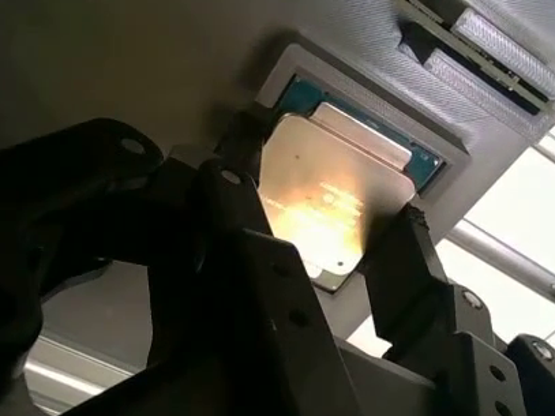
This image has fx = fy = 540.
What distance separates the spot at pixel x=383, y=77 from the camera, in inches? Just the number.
5.6
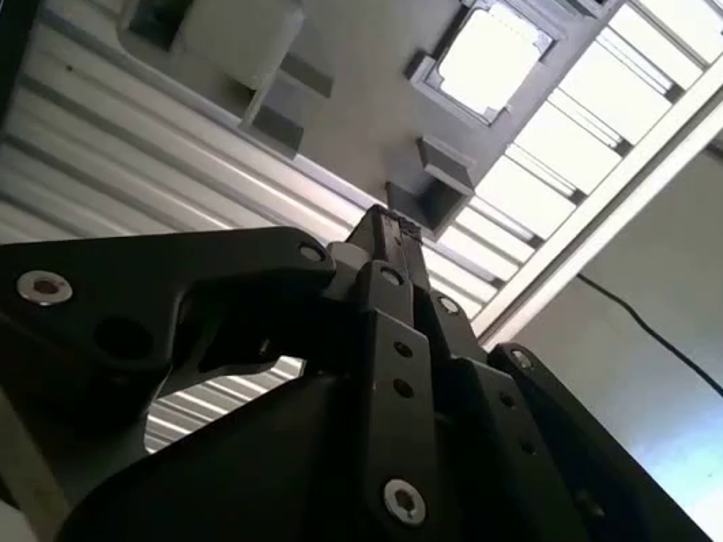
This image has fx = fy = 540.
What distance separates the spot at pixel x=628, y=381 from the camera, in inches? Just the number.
62.2
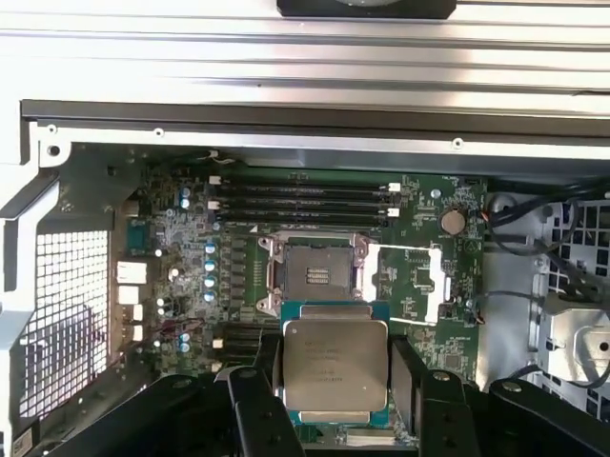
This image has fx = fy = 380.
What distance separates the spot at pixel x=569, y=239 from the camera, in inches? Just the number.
12.2
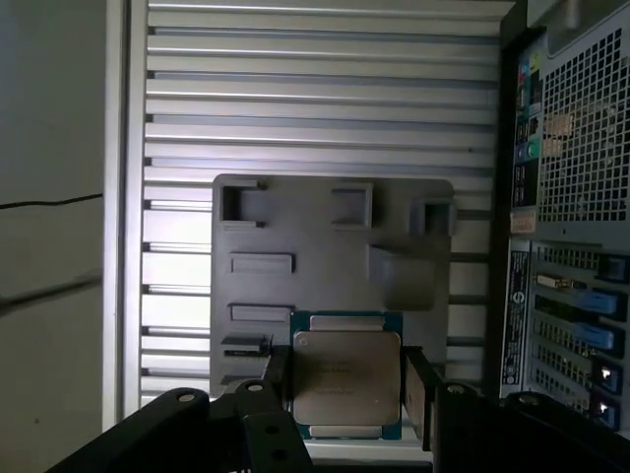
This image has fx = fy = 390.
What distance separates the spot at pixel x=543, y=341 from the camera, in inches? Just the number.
12.4
